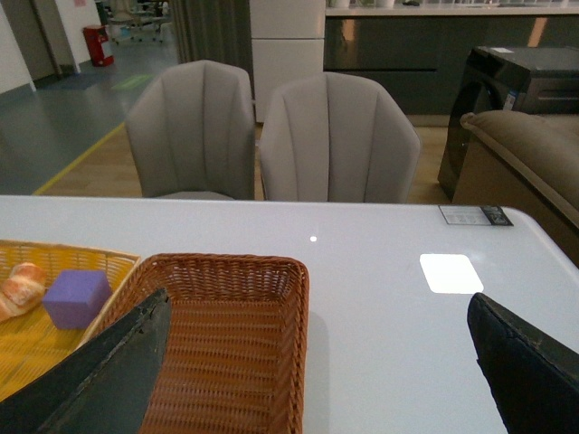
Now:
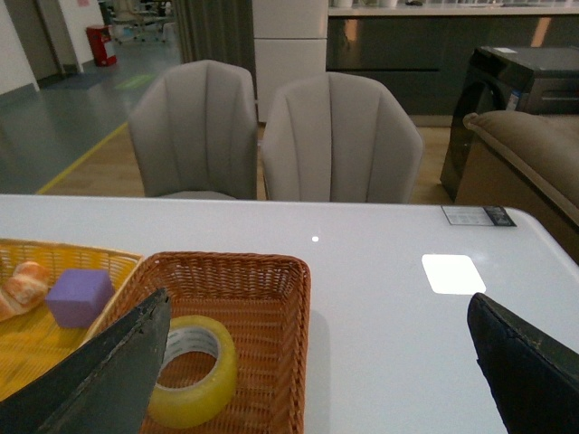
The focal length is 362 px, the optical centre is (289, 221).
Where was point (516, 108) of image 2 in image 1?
[512, 108]
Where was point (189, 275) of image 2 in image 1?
[187, 277]
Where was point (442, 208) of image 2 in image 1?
[440, 208]
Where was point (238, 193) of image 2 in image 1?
[236, 193]
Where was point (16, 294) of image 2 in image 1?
[13, 295]
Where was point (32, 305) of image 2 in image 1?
[28, 306]
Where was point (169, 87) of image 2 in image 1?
[166, 87]
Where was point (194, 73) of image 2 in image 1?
[192, 73]
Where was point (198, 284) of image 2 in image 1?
[196, 286]
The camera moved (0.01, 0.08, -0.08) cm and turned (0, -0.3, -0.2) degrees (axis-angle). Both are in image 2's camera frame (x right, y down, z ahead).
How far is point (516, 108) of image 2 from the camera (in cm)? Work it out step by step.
Same point in image 1: (512, 108)
Lens distortion: small
Corrected for the turn = (512, 108) rotated by (0, 0.3, 0.2) degrees = (515, 108)
Disparity in x = 515 − 516 = -1 px, too small to triangulate
Depth by eye ≈ 164.0 cm
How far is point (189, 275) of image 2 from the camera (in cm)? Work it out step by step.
Same point in image 1: (187, 277)
Lens distortion: small
Corrected for the turn = (187, 277) rotated by (0, 0.3, 0.2) degrees = (189, 277)
Disparity in y = 277 − 275 = 2 px, too small to triangulate
Depth by eye ≈ 54.9 cm
